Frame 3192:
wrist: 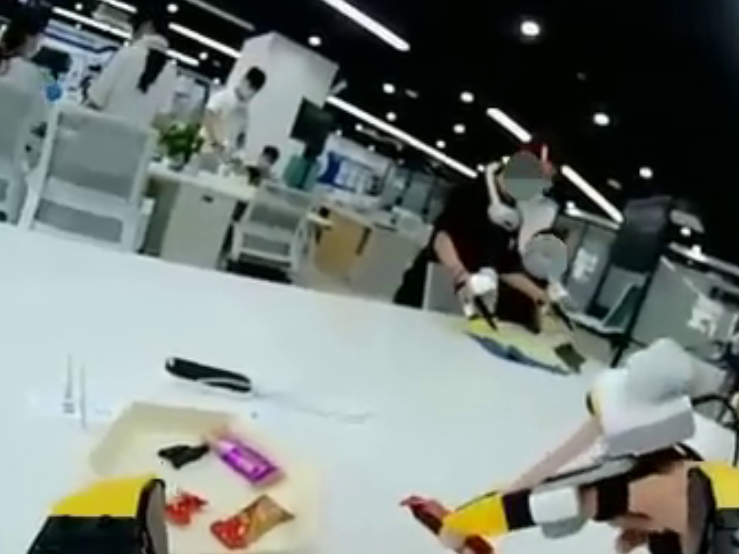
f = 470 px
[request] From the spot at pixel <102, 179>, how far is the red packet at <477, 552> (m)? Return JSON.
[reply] {"estimate_m": 1.75}
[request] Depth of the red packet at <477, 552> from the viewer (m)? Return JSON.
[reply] {"estimate_m": 0.29}
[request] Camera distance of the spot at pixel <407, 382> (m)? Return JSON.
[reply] {"estimate_m": 0.86}
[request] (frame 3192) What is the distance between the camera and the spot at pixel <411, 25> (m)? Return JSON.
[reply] {"estimate_m": 4.05}
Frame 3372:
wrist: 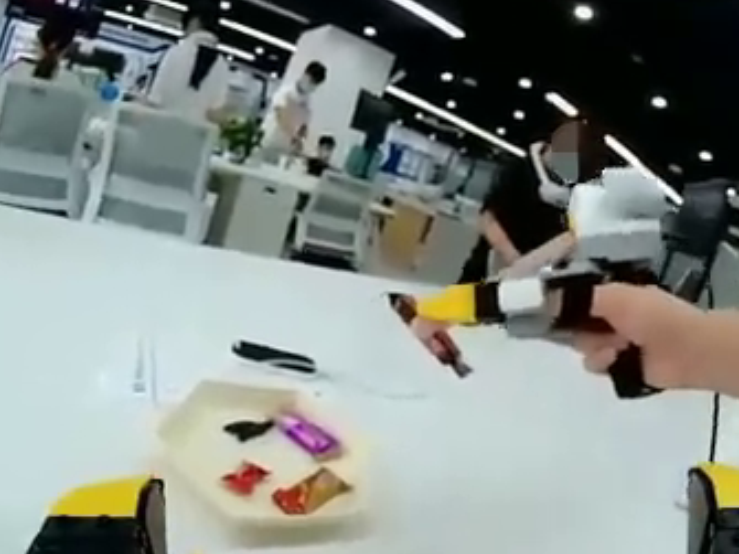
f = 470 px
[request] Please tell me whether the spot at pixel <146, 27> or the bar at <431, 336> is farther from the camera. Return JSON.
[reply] {"estimate": "spot at pixel <146, 27>"}
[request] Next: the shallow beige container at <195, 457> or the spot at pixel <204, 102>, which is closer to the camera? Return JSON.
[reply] {"estimate": "shallow beige container at <195, 457>"}
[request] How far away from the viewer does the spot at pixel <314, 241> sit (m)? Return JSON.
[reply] {"estimate_m": 3.13}
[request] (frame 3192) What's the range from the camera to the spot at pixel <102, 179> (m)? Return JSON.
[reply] {"estimate_m": 1.54}
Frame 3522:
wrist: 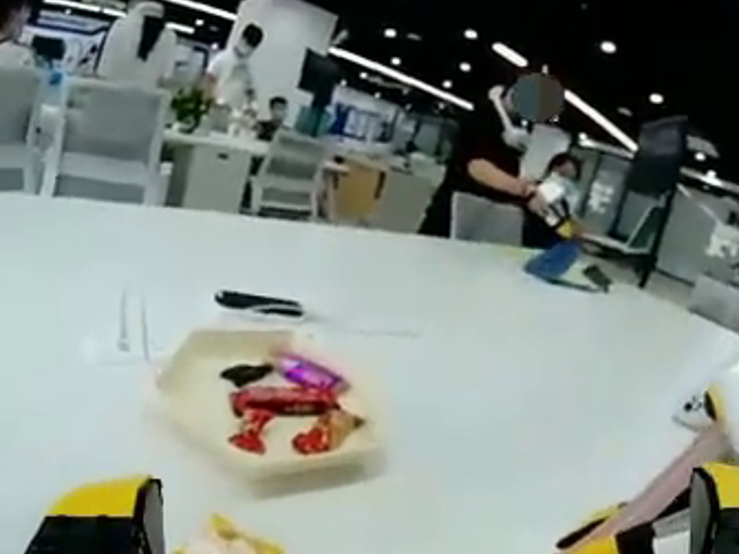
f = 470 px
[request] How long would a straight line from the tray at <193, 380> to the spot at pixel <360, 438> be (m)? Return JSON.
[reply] {"estimate_m": 0.16}
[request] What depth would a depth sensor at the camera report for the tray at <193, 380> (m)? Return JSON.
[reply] {"estimate_m": 0.40}
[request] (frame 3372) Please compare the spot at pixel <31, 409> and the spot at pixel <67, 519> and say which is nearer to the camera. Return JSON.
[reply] {"estimate": "spot at pixel <67, 519>"}
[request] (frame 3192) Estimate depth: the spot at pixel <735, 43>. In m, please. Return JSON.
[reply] {"estimate_m": 2.13}
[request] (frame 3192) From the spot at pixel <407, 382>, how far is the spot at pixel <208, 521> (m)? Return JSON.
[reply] {"estimate_m": 0.56}
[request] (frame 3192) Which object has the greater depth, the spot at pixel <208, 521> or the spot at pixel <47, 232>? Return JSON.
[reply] {"estimate": "spot at pixel <47, 232>"}
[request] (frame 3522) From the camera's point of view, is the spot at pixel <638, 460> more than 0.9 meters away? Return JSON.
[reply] {"estimate": false}
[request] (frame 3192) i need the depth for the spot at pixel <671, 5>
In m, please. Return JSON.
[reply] {"estimate_m": 2.20}
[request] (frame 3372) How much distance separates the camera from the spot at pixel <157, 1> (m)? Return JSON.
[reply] {"estimate_m": 5.16}
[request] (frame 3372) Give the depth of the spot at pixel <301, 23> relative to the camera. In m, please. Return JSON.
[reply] {"estimate_m": 5.62}
